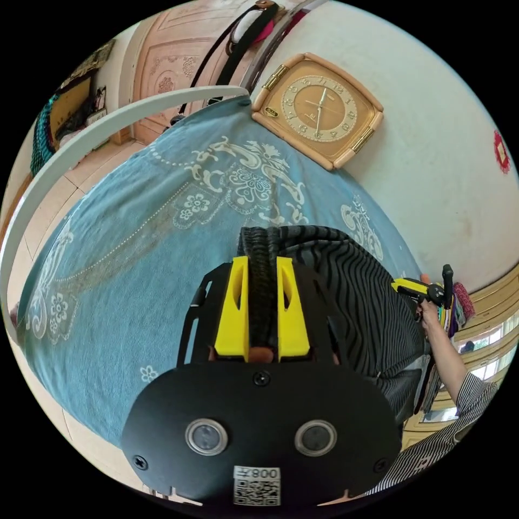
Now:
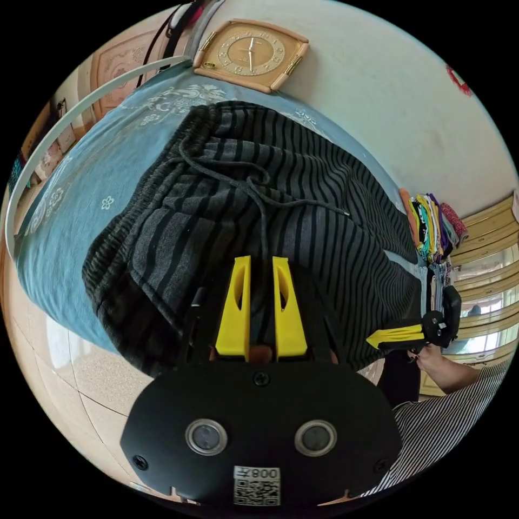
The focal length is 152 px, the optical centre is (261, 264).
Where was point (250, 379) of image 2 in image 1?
on the gripper
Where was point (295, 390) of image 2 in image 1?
on the gripper
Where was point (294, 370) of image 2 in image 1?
on the gripper
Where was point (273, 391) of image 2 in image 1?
on the gripper
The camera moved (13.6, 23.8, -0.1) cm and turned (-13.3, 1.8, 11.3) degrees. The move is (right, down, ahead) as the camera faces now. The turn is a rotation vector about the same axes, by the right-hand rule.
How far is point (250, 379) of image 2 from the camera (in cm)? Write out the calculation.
In image 1: it moves with the camera, so can't triangulate
Estimated depth ≈ 4.7 cm
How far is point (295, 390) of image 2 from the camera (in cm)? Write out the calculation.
In image 1: it moves with the camera, so can't triangulate
Estimated depth ≈ 4.4 cm
